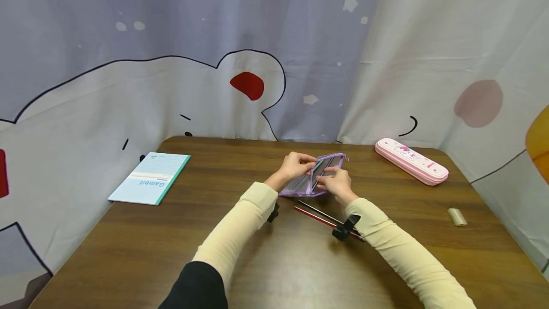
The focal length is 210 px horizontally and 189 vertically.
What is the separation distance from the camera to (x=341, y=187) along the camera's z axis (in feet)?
1.55

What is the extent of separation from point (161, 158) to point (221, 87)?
0.33 meters

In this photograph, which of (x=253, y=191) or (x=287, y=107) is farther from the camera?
(x=287, y=107)

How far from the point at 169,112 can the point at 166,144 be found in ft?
0.45

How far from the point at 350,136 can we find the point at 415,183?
0.849ft

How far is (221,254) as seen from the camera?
12.58 inches

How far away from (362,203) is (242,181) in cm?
34.4

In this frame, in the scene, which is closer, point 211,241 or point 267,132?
point 211,241

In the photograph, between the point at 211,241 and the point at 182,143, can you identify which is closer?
the point at 211,241

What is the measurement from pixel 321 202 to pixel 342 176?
4.83 inches

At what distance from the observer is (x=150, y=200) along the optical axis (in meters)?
0.57

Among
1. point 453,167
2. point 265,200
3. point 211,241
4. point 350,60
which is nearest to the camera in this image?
point 211,241

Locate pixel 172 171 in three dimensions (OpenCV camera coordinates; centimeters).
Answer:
(-33.0, 5.5, 65.8)

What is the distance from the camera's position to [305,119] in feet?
2.34

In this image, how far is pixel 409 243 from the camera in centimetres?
35.9

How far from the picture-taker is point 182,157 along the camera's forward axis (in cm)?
70.5

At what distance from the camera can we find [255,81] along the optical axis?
2.049 ft

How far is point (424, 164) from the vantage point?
0.63m

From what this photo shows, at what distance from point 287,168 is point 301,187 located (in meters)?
0.14

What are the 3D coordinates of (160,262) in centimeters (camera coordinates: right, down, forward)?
(-25.1, 25.4, 45.0)

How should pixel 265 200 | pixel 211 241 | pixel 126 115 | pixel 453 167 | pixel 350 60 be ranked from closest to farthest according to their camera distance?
pixel 211 241 < pixel 265 200 < pixel 350 60 < pixel 126 115 < pixel 453 167

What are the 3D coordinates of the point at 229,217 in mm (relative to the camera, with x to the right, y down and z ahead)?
(-85, 121, 368)

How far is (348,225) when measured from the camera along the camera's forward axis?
43.7cm
